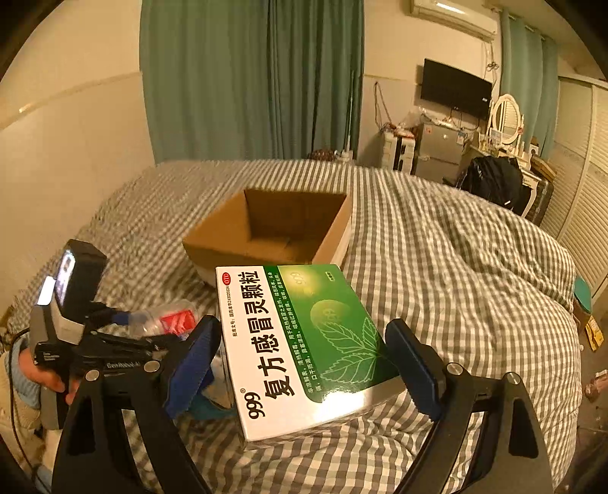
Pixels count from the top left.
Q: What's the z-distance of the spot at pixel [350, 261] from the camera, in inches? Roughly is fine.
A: I'd say 16 in.
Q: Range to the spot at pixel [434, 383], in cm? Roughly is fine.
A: Estimated at 7 cm.
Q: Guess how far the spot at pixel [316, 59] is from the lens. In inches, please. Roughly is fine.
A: Estimated at 69 in.
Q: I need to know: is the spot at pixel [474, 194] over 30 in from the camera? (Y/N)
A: Y
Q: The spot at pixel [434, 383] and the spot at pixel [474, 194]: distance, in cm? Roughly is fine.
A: Roughly 147 cm in a straight line.
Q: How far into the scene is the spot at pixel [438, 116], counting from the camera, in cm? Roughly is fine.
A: Depth: 170 cm.
